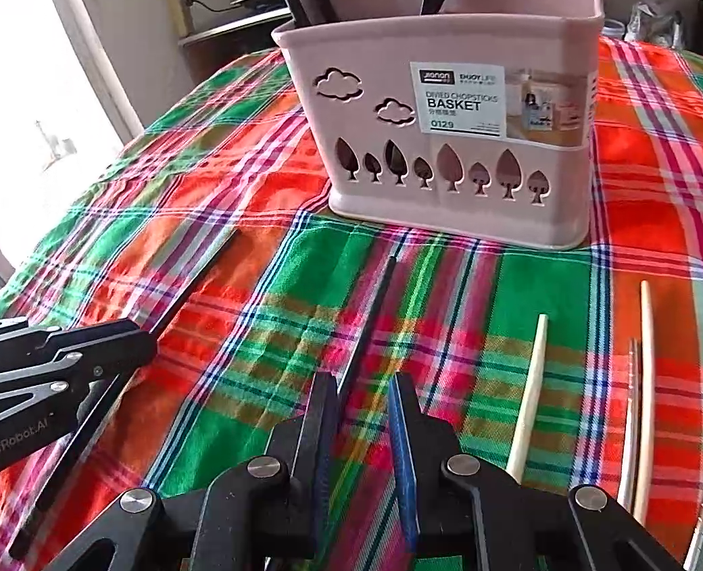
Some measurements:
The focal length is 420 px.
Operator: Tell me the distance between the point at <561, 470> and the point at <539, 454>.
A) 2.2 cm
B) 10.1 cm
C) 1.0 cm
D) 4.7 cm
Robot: C)
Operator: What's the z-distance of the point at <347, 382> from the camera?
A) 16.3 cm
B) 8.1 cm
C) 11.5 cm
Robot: A)
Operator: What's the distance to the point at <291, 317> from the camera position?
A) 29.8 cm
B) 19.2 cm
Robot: B)
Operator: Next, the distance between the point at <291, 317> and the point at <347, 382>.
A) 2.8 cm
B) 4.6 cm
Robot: B)
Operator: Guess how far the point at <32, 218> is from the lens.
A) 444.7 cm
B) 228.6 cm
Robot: B)
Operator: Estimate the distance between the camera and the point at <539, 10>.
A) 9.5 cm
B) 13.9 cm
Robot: B)
